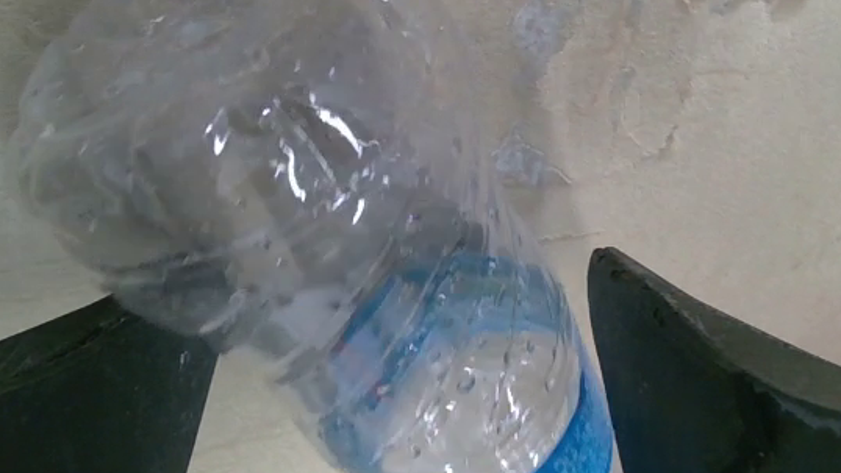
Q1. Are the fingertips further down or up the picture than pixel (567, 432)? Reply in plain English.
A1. The fingertips are further up in the picture.

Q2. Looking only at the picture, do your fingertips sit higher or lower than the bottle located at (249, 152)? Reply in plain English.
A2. The fingertips are lower in the picture.

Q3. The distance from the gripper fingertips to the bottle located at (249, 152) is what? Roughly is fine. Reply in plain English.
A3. Close to 60 millimetres.

